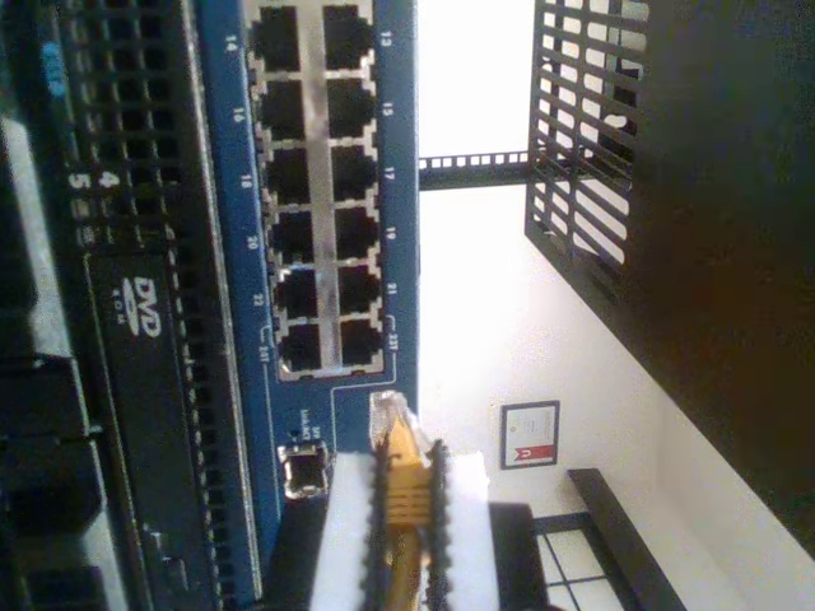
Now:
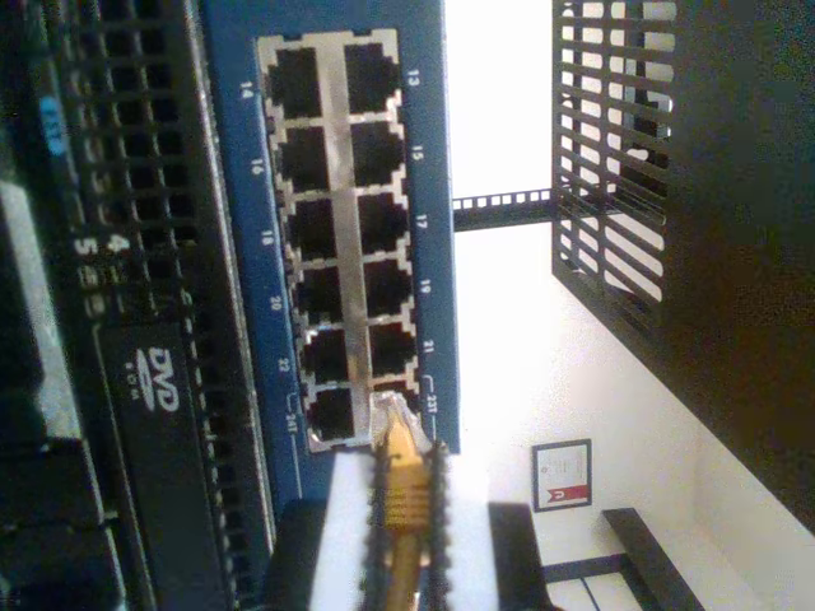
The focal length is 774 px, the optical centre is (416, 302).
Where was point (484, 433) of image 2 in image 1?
[456, 391]
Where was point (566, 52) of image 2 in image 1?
[547, 16]
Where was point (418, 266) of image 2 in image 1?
[384, 214]
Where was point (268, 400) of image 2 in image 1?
[242, 331]
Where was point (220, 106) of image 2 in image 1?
[207, 57]
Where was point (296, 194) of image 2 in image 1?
[274, 142]
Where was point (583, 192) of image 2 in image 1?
[560, 157]
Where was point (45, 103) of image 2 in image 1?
[47, 48]
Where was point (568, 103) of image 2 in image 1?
[548, 67]
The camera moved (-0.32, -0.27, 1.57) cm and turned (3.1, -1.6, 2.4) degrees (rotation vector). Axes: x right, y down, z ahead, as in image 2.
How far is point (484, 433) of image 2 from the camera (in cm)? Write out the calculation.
Same point in image 1: (456, 391)
Lens distortion: small
Corrected for the turn = (456, 391) rotated by (-3.1, 1.6, -2.4) degrees = (483, 432)
Shift in x = 483 - 484 = -1 px, too small to triangulate
Depth by eye ≈ 277.2 cm
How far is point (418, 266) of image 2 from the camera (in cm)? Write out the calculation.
Same point in image 1: (384, 214)
Lens distortion: small
Corrected for the turn = (384, 214) rotated by (-3.1, 1.6, -2.4) degrees = (403, 257)
Shift in x = 403 - 418 = -15 px
Pixels from centre = 403 - 416 = -13 px
Depth = (focal length × move right - pixels from centre × move ahead) / shift = (774 × (-0.32) - (-13) × 1.57) / (-15) = (-247.68 - (-20.41)) / (-15) = -227.27 / (-15) = 15.2 cm
